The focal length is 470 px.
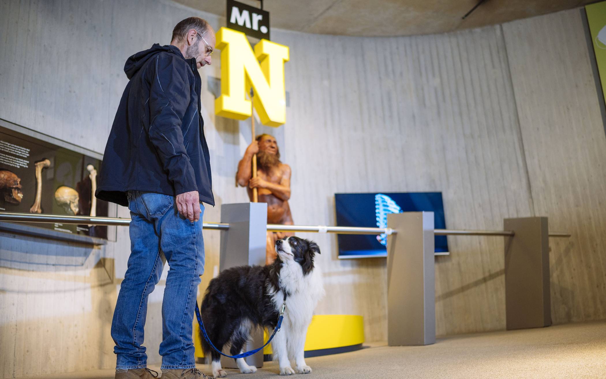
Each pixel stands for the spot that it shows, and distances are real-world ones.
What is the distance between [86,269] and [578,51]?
5761 millimetres

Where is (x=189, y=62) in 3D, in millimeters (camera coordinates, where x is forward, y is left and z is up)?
(1938, 473, 527)

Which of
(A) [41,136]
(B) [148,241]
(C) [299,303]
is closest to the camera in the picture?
(B) [148,241]

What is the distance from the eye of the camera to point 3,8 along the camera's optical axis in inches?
133

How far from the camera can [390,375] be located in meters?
2.02

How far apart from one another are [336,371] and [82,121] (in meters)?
2.92

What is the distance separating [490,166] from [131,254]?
197 inches

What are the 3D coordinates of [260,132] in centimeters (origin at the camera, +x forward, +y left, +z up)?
(539, 49, 66)

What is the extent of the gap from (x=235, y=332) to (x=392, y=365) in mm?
839

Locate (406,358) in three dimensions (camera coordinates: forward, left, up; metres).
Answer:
(2.62, -0.58, -0.95)

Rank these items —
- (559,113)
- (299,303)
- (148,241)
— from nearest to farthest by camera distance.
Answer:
(148,241) < (299,303) < (559,113)

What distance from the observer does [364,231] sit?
342 cm

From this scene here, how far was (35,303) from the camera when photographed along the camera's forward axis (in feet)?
10.6

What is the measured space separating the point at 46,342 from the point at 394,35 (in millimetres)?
5127

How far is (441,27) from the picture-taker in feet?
19.6

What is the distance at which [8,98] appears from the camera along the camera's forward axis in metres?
3.27

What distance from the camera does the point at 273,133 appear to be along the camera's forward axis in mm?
5426

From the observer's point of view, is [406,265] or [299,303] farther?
[406,265]

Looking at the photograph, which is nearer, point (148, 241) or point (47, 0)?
point (148, 241)

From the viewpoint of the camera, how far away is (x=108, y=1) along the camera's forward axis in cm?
438

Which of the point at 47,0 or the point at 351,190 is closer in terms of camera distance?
the point at 47,0

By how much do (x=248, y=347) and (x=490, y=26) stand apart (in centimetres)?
525

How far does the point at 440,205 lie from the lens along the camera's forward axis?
5609 mm
